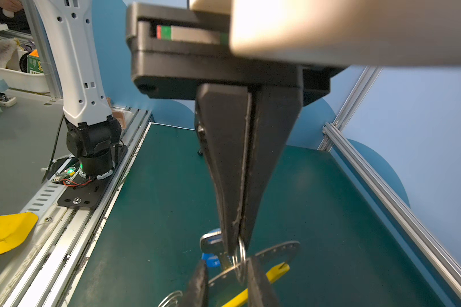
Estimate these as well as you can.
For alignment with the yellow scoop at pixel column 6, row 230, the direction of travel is left.
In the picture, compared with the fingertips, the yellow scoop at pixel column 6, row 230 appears higher.
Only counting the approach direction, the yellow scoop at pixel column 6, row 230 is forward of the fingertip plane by 16.7 cm.
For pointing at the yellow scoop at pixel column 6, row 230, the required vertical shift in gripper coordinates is down.
